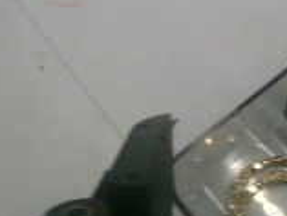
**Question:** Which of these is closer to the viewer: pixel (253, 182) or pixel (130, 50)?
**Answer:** pixel (253, 182)

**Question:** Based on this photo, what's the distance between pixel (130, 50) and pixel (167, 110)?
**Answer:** around 0.041 m

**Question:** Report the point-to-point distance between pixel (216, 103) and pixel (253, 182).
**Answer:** around 0.042 m

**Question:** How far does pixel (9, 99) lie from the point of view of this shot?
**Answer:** around 0.207 m

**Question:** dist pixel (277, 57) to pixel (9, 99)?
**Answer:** around 0.132 m

